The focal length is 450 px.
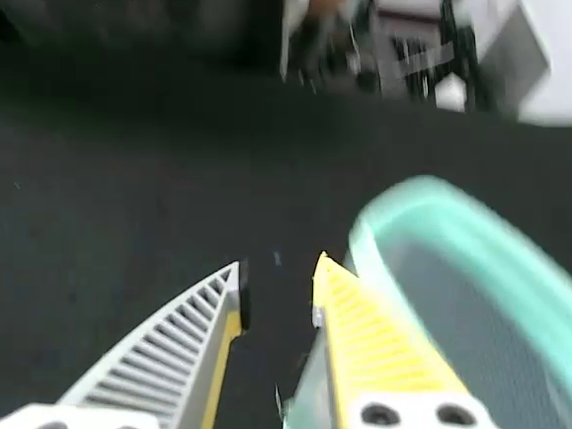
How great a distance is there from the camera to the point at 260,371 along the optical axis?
1.029 ft

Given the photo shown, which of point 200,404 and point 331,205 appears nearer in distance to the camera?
point 200,404

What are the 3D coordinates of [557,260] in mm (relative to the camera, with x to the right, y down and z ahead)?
(229, 39, 381)

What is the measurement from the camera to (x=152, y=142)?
433mm

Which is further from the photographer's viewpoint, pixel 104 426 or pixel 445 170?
pixel 445 170

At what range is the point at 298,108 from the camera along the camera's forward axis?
46.1 centimetres

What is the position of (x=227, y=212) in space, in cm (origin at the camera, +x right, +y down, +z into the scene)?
(-5.2, -0.2, 39.4)

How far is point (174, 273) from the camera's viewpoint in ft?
1.168

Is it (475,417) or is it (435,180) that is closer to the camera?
(475,417)

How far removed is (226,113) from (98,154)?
0.428 ft

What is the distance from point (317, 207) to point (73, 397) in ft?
1.078

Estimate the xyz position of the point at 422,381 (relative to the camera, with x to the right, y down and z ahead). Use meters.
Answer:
(0.028, 0.034, 0.092)

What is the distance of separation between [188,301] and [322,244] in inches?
10.55

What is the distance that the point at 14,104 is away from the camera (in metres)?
0.446

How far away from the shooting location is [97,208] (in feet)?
1.285

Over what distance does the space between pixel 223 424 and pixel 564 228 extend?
33.1cm

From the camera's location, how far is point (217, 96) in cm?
46.1

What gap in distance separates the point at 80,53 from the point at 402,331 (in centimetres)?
47.6

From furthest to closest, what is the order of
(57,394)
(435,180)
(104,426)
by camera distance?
(435,180) → (57,394) → (104,426)

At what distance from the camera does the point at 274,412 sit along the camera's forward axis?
0.976 ft

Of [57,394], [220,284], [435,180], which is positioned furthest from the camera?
[435,180]

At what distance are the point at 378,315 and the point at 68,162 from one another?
0.386 metres

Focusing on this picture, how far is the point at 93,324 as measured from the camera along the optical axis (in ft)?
1.082
